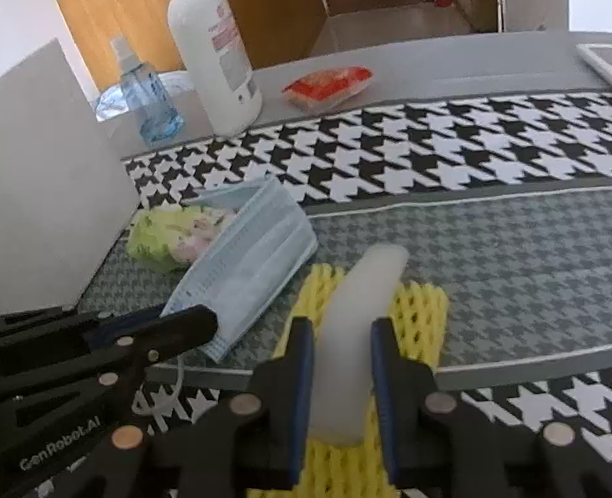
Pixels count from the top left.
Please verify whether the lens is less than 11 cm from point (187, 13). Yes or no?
No.
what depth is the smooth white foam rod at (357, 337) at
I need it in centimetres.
12.4 cm.
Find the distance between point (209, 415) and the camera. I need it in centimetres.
7.7 cm.
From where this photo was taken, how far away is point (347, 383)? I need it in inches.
4.6 in.
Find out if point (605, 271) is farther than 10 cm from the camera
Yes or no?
Yes.
